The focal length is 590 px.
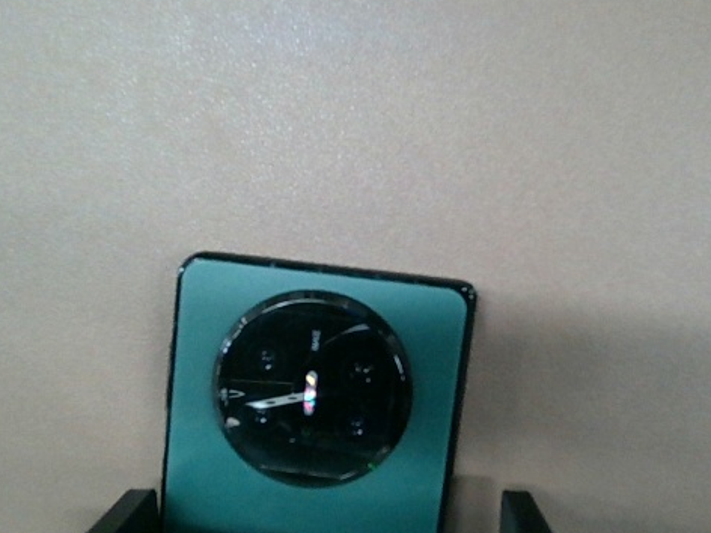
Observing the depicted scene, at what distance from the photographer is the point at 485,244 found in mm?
144

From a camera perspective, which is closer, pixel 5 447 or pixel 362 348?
pixel 362 348

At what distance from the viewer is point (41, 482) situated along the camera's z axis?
0.155m

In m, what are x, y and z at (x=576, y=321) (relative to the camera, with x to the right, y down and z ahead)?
(0.055, 0.014, 0.144)

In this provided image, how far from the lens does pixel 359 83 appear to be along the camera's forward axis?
0.474 feet

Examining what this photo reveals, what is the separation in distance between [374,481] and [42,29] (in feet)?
0.451

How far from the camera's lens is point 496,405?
146mm

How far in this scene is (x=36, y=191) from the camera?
151 millimetres

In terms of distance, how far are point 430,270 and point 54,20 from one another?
0.112m

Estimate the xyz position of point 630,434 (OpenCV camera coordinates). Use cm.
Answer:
(7.0, 4.3, 14.4)

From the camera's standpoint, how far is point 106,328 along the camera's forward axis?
0.151m

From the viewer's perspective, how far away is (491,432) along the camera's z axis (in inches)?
5.78

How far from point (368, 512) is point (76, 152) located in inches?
4.53

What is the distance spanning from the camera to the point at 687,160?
0.140 metres

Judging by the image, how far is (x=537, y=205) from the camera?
0.143m

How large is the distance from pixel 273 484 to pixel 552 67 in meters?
0.121

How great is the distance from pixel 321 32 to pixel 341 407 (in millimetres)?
90

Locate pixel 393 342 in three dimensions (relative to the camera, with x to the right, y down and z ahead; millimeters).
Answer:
(9, 18, 134)

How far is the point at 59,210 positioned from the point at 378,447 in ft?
0.328
